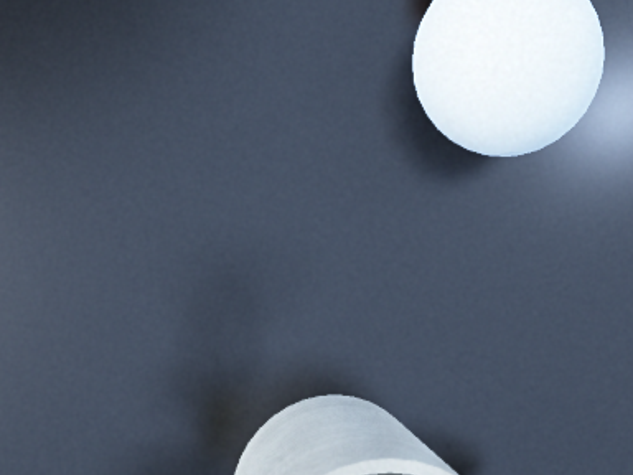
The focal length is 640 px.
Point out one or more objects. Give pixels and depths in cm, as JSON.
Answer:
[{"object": "bulb", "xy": [505, 27], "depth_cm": 17.0}]

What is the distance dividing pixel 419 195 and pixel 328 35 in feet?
0.207

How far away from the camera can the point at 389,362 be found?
217 mm

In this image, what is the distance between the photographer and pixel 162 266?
21.1 cm

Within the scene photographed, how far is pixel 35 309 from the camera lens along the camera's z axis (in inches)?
8.11

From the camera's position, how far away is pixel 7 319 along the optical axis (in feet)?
0.672

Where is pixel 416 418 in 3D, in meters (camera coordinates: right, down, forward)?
(0.035, 0.063, 0.217)

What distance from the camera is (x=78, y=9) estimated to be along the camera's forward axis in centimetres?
21.4

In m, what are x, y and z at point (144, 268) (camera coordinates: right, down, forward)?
(-0.054, 0.010, 0.210)

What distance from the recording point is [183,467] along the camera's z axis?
207 mm

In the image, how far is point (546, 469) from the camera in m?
0.221

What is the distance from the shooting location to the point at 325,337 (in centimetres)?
21.5
